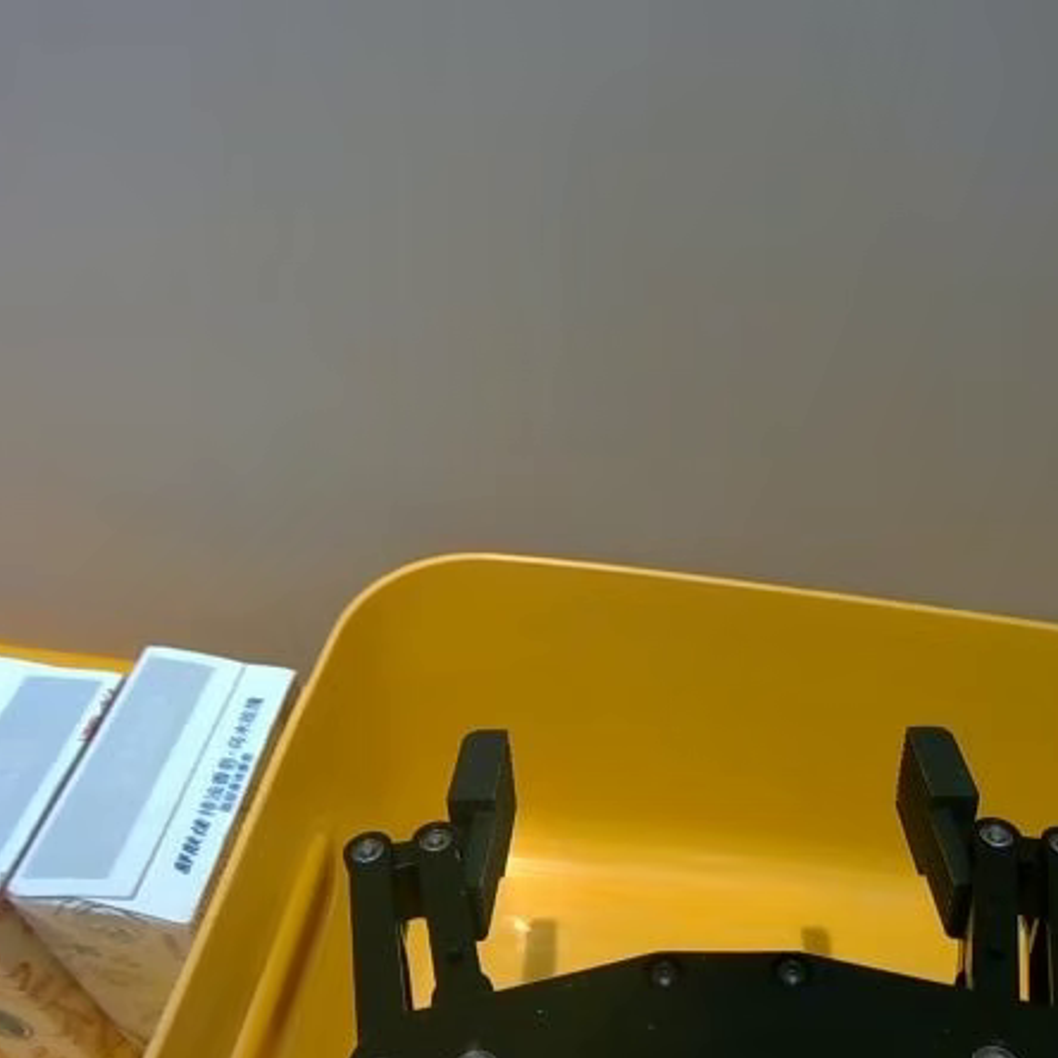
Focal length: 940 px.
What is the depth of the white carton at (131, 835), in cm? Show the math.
Actual span ≈ 7.0 cm
Edges: (75, 974), (205, 656)
Span in pixels = sqrt((205 - 75)^2 + (974 - 656)^2) = 344 px
Depth = focal length * actual span / span in pixels = 940 * 7.0 / 344 = 19.1 cm
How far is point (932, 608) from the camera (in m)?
0.239
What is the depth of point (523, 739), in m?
0.269
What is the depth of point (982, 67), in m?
0.152
